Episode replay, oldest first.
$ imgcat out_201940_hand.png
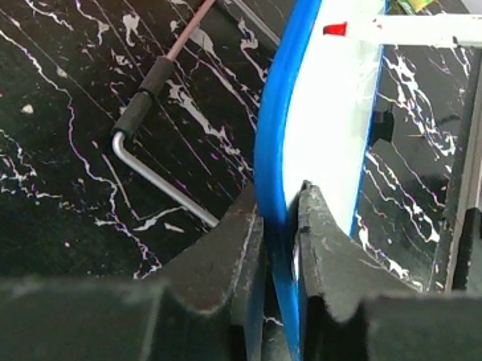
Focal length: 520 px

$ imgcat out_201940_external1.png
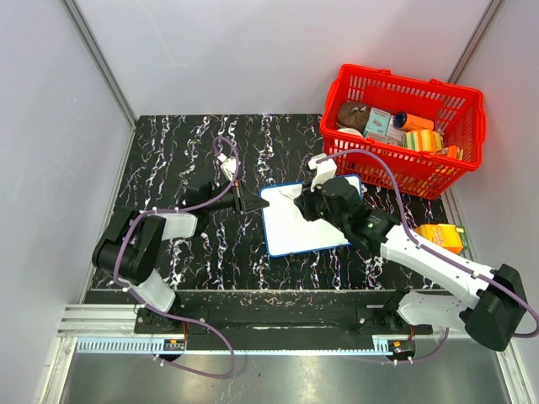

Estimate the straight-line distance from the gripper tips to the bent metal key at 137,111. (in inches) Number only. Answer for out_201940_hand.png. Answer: 5.8
